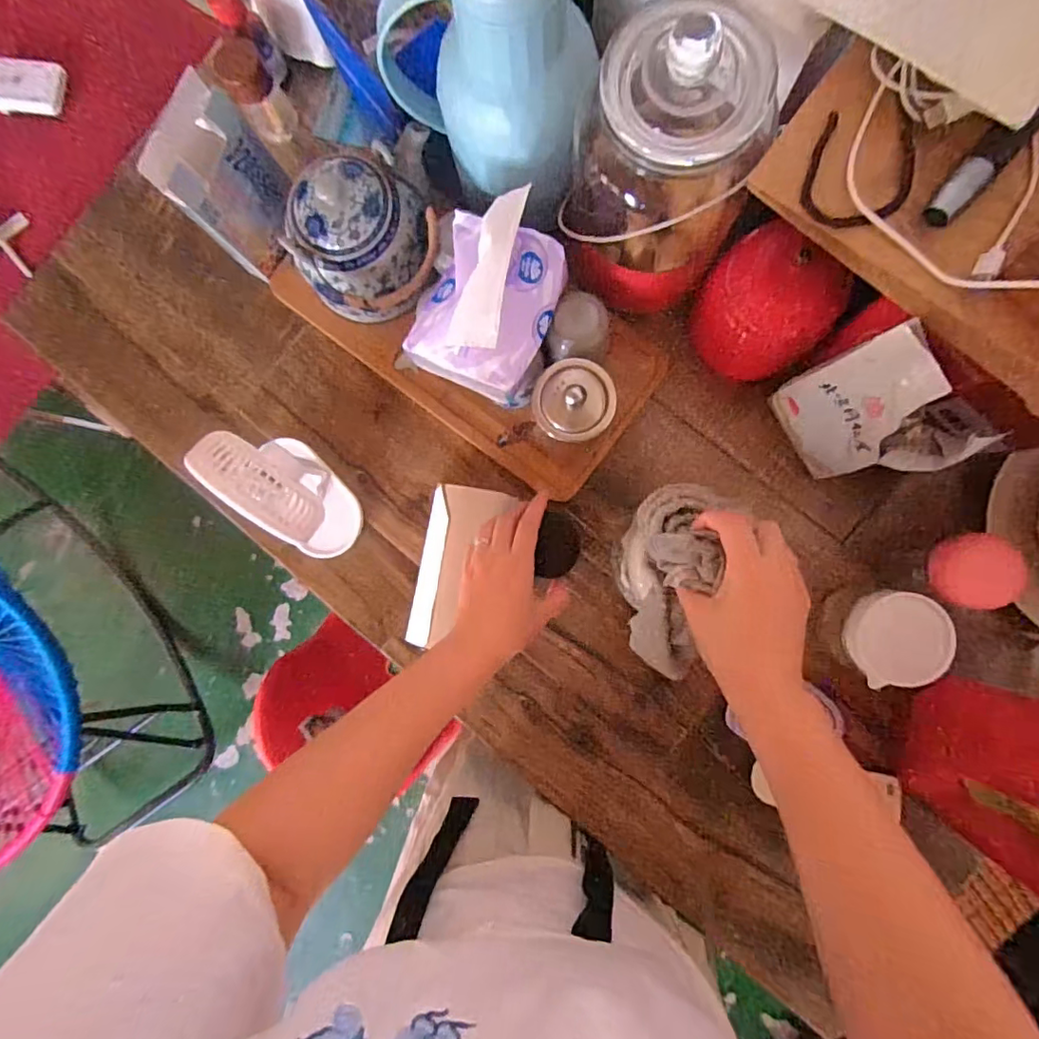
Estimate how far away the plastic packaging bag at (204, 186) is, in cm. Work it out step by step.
Edge pixels: (149, 133), (278, 251)
Real size ~ 16.5 cm
Apparent size = sqrt((278 - 149)**2 + (251 - 133)**2) = 175 px
Focal length ~ 550 px
Distance from the camera = focal length * real size / apparent size = 550 * 16.5 / 175 = 51.9 cm
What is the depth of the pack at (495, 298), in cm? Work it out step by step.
Edge pixels: (527, 188), (449, 381)
Real size ~ 17.6 cm
Apparent size = sqrt((527 - 449)**2 + (381 - 188)**2) = 208 px
Distance from the camera = focal length * real size / apparent size = 550 * 17.6 / 208 = 46.5 cm
